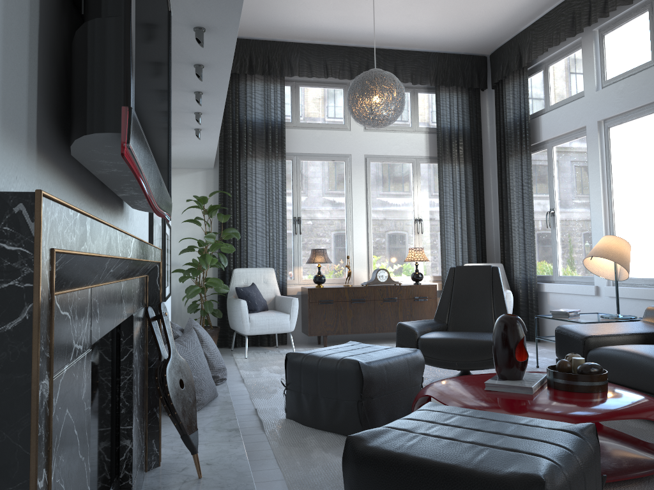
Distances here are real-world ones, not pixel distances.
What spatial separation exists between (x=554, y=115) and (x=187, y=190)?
3.85 metres

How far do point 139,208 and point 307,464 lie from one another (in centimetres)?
139

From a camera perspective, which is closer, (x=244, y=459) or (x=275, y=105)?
(x=244, y=459)

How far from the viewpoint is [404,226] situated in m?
6.53

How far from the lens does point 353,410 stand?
2.76 m

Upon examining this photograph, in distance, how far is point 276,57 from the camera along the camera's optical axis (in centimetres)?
613

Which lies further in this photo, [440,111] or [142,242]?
[440,111]

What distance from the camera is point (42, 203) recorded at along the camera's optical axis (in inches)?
18.7

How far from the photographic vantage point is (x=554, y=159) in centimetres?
577

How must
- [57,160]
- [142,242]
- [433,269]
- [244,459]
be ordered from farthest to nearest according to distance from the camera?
[433,269] > [244,459] > [142,242] > [57,160]

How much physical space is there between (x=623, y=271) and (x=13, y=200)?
14.6 ft

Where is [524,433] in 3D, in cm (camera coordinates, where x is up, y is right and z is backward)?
(-58, 54, -156)

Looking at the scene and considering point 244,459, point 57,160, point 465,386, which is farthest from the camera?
point 465,386

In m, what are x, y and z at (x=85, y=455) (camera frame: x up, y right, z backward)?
(-0.37, -0.38, -0.89)

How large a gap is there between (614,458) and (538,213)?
400 centimetres

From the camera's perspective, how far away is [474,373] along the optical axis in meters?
4.29

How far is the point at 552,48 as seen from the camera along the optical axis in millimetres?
5731

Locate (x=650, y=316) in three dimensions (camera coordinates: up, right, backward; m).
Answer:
(-0.61, 2.11, -3.69)

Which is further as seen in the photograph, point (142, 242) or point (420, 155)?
point (420, 155)

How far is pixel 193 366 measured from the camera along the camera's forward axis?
9.19 feet

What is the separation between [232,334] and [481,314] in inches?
108

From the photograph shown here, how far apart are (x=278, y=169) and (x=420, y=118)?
1836 millimetres

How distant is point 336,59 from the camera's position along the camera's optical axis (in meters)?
6.29
